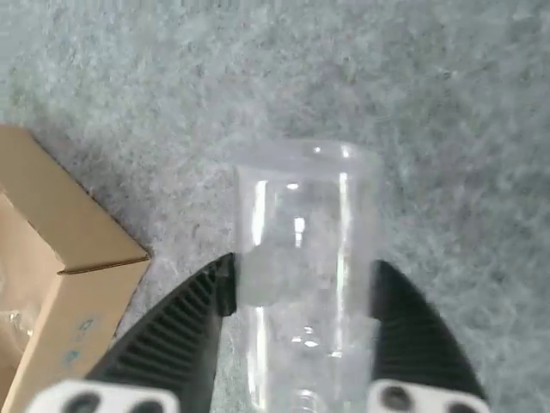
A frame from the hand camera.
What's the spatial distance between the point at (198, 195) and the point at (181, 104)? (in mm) It's about 52 millimeters.
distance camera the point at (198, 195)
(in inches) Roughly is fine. That's 8 inches.
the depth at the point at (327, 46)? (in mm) It's 176 millimeters away.
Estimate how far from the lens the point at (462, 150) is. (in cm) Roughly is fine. 15 centimeters.
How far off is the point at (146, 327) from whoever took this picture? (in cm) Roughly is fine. Estimated at 10 centimeters.
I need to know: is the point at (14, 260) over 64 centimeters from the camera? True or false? false
